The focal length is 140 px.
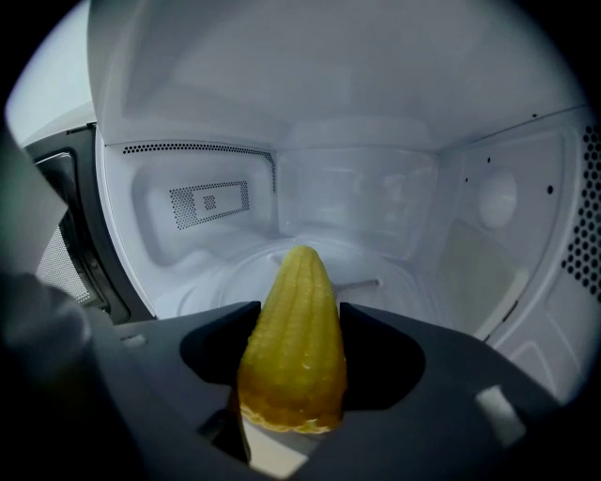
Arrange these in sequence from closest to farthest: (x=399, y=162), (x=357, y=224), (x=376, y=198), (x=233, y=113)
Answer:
(x=233, y=113)
(x=399, y=162)
(x=376, y=198)
(x=357, y=224)

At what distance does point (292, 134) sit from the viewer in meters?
0.19

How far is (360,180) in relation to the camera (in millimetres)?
214

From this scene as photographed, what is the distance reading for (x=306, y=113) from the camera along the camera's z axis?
0.445 feet

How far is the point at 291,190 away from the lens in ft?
0.95

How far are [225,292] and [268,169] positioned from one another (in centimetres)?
23.3

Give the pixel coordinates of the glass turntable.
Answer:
[376,267]

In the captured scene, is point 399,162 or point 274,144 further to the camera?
point 274,144

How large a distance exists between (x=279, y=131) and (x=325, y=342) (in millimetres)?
240

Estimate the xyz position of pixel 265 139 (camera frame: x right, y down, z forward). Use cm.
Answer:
(-5.5, -15.3, 19.3)

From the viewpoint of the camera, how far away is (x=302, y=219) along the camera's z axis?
30.3 cm

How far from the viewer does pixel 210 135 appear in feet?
0.44

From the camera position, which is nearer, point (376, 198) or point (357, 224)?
point (376, 198)

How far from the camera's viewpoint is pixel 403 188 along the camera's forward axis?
0.18 m

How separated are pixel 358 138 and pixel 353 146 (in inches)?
0.63

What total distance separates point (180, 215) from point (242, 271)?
11.8cm

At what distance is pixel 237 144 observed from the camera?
17.8cm

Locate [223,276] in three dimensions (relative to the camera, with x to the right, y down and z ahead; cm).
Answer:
(-10.7, 5.5, 17.7)

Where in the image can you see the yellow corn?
(292, 281)
